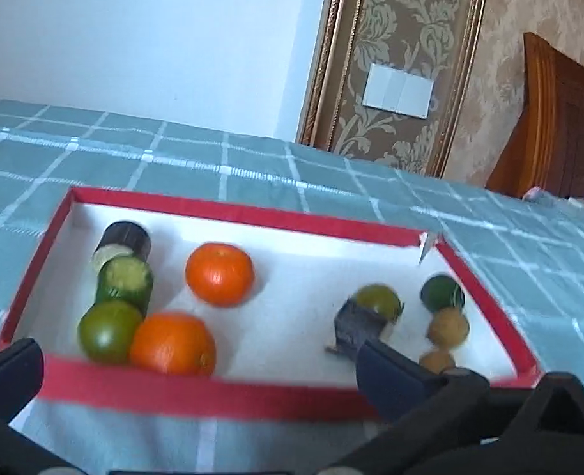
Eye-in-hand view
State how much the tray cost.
Can't tell from the photo.
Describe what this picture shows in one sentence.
A tray with red edges and a white inside holds orange, green, brown and dark rounded items on a blue-green cloth with pale lines, with dark gripper parts at the bottom edge.
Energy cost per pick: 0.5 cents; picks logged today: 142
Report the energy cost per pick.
The energy cost per pick is 0.5 cents.
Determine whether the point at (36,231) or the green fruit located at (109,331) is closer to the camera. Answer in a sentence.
That would be the green fruit located at (109,331).
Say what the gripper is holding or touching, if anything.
The gripper doesn't appear to be holding anything.
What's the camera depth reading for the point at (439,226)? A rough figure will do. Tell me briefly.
Close to 55cm.
